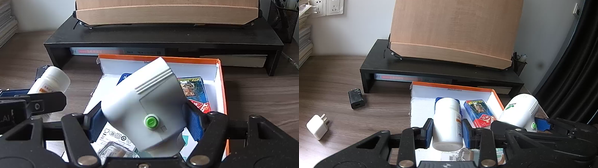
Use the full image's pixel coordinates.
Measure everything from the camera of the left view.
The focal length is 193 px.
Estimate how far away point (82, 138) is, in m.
0.072
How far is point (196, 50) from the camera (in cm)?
35.3
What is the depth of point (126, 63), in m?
0.364
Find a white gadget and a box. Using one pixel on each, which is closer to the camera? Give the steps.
White gadget: pixel (145, 107), depth ≈ 11.0 cm
Box: pixel (221, 84), depth ≈ 27.3 cm
Comparison: 11.0 < 27.3
Answer: white gadget
